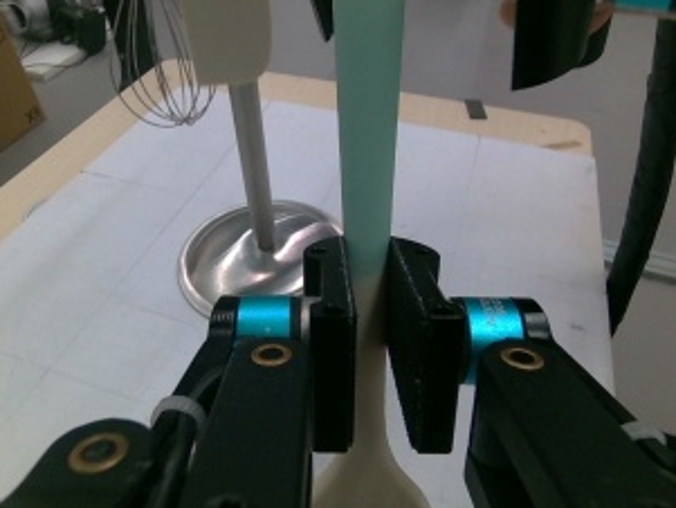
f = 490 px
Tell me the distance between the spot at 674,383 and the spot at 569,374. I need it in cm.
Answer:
122.6 centimetres.
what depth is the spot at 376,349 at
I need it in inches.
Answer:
3.7 inches.
